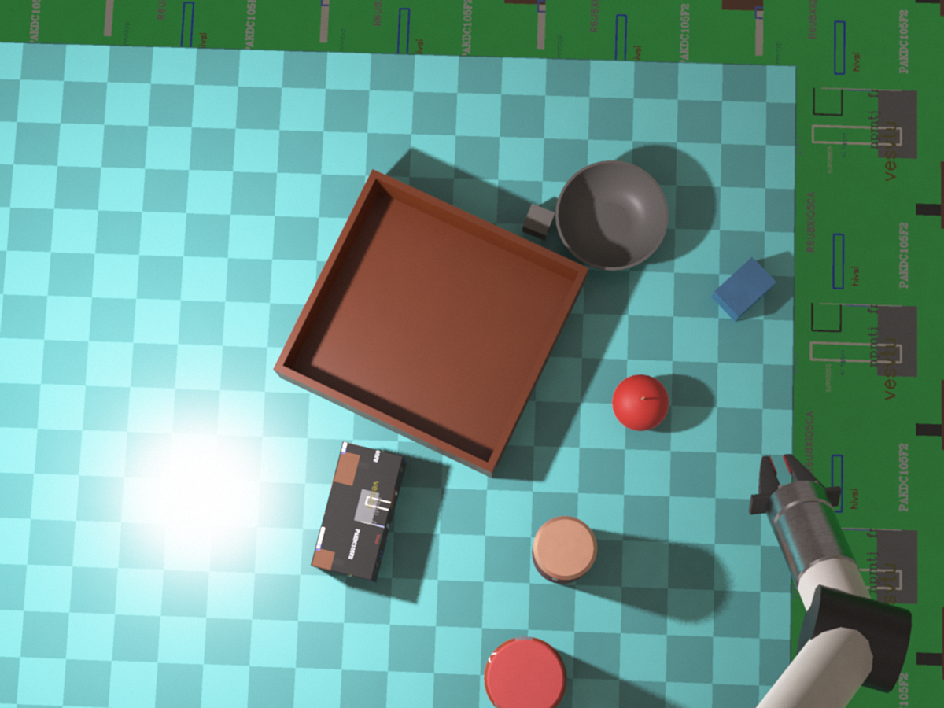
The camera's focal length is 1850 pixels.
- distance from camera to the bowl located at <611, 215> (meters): 2.1
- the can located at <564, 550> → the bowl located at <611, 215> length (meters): 0.4
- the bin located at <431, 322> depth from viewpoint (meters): 2.1
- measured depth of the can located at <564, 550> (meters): 1.9
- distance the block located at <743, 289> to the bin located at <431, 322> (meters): 0.3
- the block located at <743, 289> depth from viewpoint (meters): 2.0
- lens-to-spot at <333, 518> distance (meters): 2.0
